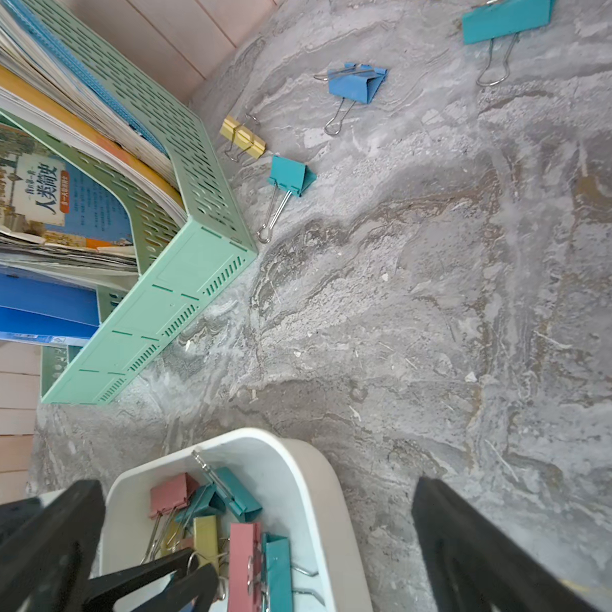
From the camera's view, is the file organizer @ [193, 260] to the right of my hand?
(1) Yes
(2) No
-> (2)
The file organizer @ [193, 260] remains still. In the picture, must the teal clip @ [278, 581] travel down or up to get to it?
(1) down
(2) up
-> (2)
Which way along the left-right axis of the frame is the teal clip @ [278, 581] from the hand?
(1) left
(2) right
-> (2)
